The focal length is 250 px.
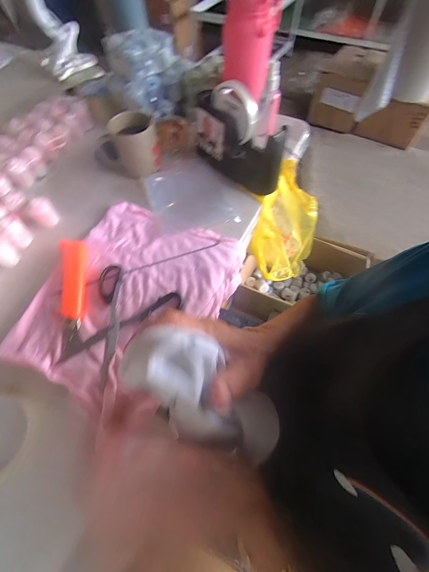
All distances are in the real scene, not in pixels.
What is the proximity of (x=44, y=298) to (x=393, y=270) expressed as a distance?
0.428 meters

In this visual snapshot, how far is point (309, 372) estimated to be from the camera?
0.848 ft

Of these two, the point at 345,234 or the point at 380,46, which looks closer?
the point at 345,234

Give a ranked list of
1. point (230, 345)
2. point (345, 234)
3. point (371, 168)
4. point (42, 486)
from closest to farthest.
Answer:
1. point (230, 345)
2. point (42, 486)
3. point (345, 234)
4. point (371, 168)

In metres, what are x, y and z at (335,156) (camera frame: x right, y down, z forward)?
(0.754, -0.806, 1.559)

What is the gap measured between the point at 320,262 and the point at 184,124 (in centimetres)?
64.1

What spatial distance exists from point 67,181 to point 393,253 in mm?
1422

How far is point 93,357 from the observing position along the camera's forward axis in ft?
1.026

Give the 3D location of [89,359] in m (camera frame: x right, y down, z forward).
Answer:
(-0.156, 0.091, 0.311)

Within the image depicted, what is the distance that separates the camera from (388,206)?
1.387 metres

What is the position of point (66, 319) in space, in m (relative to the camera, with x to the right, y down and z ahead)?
(-0.195, 0.045, 0.331)

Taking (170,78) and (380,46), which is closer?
(170,78)

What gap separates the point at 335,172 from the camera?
150.1cm

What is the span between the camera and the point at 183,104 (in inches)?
21.08

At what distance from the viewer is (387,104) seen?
140.7 cm

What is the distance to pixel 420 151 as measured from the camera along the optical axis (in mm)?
1581

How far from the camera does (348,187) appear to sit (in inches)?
57.07

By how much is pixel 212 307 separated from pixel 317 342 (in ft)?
0.503

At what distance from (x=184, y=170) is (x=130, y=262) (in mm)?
213

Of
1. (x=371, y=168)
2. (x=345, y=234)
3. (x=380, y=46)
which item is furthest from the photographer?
(x=380, y=46)

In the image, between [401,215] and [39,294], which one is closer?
[39,294]

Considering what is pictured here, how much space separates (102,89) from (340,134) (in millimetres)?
1568

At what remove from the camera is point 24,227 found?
39.7 cm
